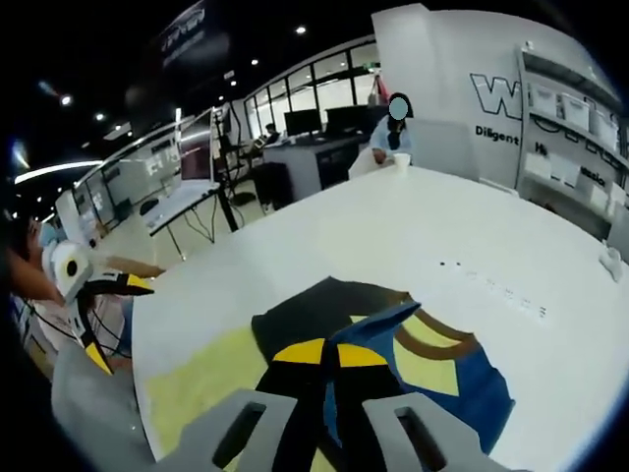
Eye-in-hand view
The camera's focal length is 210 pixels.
**Question:** At what distance from the camera does the spot at pixel (285, 138) appear? Reply in plain English.
**Answer:** Measured from the camera, the spot at pixel (285, 138) is 248 cm away.

**Question:** Distance of the spot at pixel (486, 138) from the lens? Reply in plain English.
**Answer:** Along the camera's viewing axis, the spot at pixel (486, 138) is 151 cm out.

**Question:** Which is more close to camera, the spot at pixel (392, 273) or the spot at pixel (438, 86)? Reply in plain English.
**Answer:** Comparing how far the spot at pixel (392, 273) and the spot at pixel (438, 86) are from the camera, the nearer is the spot at pixel (392, 273).

**Question:** Distance of the spot at pixel (272, 124) from camera < 200 cm? Reply YES or NO.
**Answer:** NO

**Question:** I need to know which is nearer the camera, the spot at pixel (483, 124) or the spot at pixel (247, 371). Reply in plain English.
**Answer:** Between the spot at pixel (483, 124) and the spot at pixel (247, 371), the lens is nearest to the spot at pixel (247, 371).

